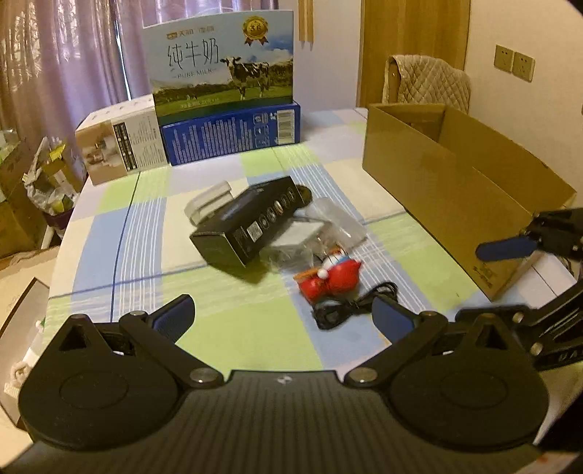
How far is the black box at (247, 222) to the cardboard box at (437, 175)?
1) 15.1 cm
2) 24.9 cm
3) 9.2 cm
Answer: 2)
From where this photo was taken, how far away is the surface at (462, 350)?
1) 6.1 cm
2) 9.6 cm
3) 15.3 cm
Answer: 1)
distance from camera to the black box at (247, 222)?
1) 29.0 cm
2) 58.7 cm
Answer: 1)
Which one is closer to the lens, the surface at (174, 123) or the cardboard box at (437, 175), in this image?
1) the cardboard box at (437, 175)
2) the surface at (174, 123)
Answer: 1)
Out of the red toy at (329, 279) and the surface at (489, 397), which is closer in?
1) the red toy at (329, 279)
2) the surface at (489, 397)
Answer: 2)
Can you tell if the surface at (94, 110) is more than 53 cm away from the camera?
1) No
2) Yes
Answer: 2)
Please tell me the depth of the surface at (359, 35) as seen from the camera.
1) 21.6 cm
2) 36.6 cm
3) 12.7 cm
4) 62.1 cm
Answer: 4)
